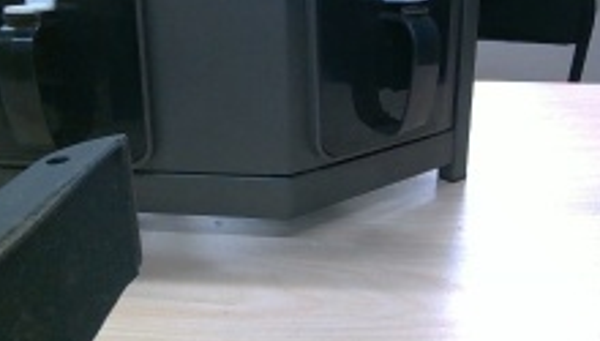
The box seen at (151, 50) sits 27.6 centimeters from the camera.
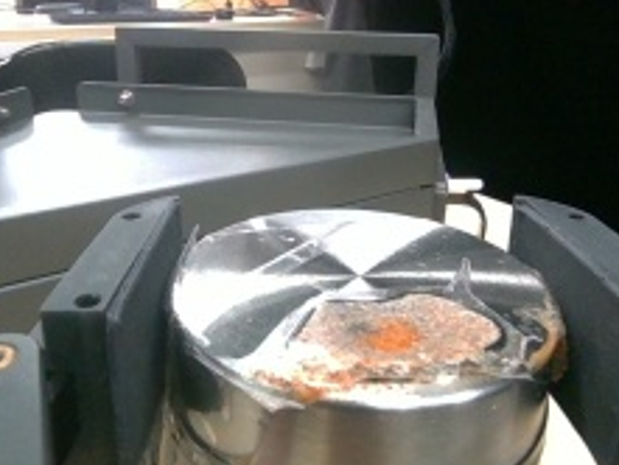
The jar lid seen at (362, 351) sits 7.6 centimeters from the camera.
